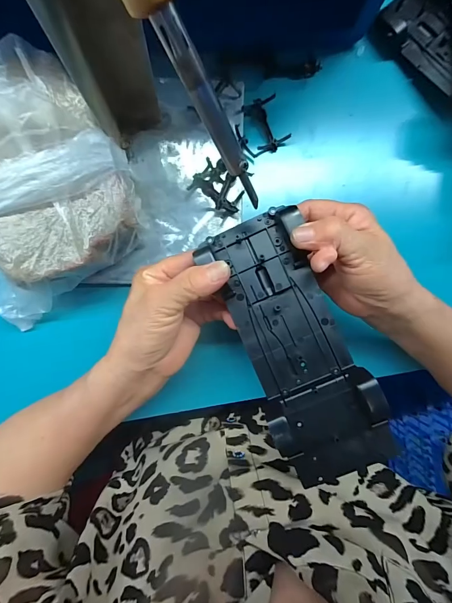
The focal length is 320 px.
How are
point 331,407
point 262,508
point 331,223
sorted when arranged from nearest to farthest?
point 331,223 → point 331,407 → point 262,508

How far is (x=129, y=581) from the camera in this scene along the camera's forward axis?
213mm

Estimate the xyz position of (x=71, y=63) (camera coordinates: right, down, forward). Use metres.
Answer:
(-0.091, -0.140, 0.185)

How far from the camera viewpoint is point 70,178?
0.238 meters

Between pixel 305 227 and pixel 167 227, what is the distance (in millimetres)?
150

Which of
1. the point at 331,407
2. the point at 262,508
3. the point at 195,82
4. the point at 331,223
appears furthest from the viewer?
the point at 262,508

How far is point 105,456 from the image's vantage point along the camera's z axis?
449 millimetres

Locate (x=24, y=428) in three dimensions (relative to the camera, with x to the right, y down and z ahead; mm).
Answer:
(-170, 107, 266)

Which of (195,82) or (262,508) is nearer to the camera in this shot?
(195,82)

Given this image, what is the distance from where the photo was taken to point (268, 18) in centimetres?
33.6

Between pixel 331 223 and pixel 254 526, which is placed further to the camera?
pixel 254 526

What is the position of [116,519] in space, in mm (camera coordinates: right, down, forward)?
(-96, 190, 275)

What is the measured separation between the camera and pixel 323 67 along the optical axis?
32.1cm

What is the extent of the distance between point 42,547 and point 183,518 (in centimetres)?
11.1

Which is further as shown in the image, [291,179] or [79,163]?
[291,179]

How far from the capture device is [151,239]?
0.309 m

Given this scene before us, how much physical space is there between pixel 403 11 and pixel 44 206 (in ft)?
1.292

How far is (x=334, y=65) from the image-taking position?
0.322 metres

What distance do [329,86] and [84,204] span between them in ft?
0.888

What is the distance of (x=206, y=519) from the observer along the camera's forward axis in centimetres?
23.6

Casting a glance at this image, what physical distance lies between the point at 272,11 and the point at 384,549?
48.7cm

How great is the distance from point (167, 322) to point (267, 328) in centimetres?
7.5

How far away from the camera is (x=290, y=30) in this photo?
0.335m
